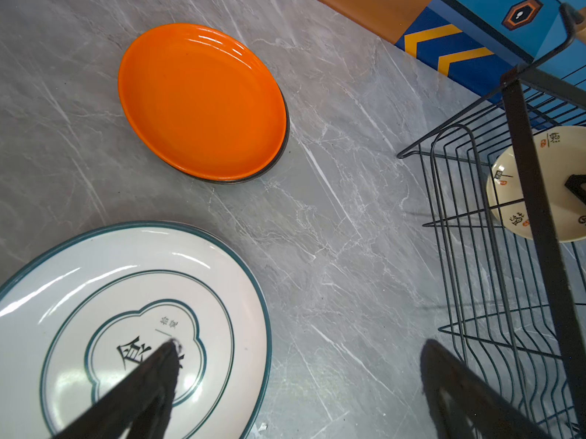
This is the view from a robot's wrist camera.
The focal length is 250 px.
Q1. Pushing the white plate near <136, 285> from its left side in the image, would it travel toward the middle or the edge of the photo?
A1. the middle

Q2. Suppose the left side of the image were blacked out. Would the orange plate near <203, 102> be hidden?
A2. yes

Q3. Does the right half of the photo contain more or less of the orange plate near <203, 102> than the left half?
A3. less

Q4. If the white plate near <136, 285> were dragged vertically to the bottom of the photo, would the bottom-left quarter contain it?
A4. yes

